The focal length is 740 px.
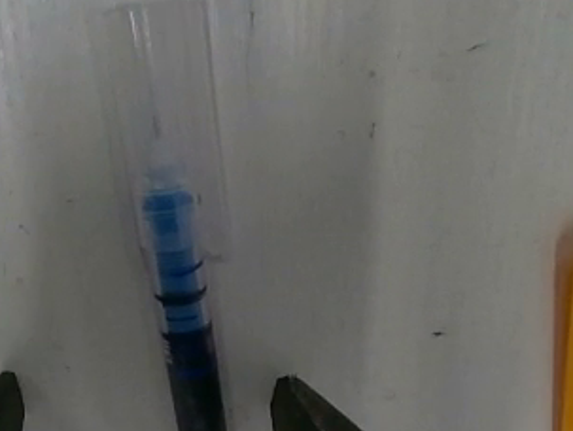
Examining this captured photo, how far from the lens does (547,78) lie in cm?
13.5

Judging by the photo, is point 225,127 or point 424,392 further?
point 424,392

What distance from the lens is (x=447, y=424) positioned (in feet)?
0.51

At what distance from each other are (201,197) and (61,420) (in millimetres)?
55

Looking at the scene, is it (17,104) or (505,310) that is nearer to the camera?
(17,104)

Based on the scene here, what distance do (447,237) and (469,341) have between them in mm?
23

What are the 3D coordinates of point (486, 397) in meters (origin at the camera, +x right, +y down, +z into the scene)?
(0.041, 0.038, 0.156)

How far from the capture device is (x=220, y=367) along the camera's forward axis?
144 mm

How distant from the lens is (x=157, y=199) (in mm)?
128

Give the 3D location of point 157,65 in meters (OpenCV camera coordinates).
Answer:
(-0.021, -0.025, 0.124)

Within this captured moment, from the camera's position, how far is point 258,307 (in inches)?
5.56

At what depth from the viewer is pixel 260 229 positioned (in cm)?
13.6

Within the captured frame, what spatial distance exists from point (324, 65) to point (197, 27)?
0.02 meters

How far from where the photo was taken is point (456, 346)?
0.15 meters

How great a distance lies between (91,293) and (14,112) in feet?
0.12

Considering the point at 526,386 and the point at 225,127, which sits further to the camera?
the point at 526,386

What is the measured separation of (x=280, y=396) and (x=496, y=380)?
0.151 feet

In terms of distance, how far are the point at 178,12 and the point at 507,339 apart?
0.09 m

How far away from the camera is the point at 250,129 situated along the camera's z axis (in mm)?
130

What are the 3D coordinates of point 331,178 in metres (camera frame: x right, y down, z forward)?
(0.008, -0.006, 0.135)

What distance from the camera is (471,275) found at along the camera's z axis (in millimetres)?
145
